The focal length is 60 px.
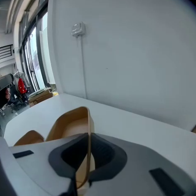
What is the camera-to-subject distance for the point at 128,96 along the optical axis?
39.7cm

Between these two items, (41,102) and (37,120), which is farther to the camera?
(41,102)

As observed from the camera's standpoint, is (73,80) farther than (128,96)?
Yes

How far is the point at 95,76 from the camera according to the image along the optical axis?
0.432 m

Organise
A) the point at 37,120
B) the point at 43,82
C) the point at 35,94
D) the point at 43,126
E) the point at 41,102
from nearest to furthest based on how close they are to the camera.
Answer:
the point at 43,126
the point at 37,120
the point at 41,102
the point at 35,94
the point at 43,82

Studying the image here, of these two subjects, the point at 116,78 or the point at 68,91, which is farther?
the point at 68,91

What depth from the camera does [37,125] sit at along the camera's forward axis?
0.228m

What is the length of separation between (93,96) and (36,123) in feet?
1.424

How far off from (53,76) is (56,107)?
113.9 cm

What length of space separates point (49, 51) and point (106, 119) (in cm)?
77.9

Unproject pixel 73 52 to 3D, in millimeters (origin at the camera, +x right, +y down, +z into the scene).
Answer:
(-173, -350, 400)

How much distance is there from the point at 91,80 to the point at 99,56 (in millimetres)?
172

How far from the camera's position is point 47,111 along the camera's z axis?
34.5 centimetres

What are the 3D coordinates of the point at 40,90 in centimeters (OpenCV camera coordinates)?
(-65.5, -9.3, 55.6)

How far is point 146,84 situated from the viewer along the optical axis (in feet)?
1.072

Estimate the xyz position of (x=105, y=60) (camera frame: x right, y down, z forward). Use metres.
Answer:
(0.051, -0.229, 0.359)

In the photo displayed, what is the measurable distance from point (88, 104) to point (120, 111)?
0.207 metres

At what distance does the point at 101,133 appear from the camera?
23.0cm

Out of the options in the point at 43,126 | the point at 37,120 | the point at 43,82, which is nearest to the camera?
the point at 43,126

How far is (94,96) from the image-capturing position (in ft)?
1.661

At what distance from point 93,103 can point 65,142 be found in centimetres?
35.8

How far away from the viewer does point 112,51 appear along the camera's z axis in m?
0.322

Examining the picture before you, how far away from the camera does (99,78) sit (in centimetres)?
42.4
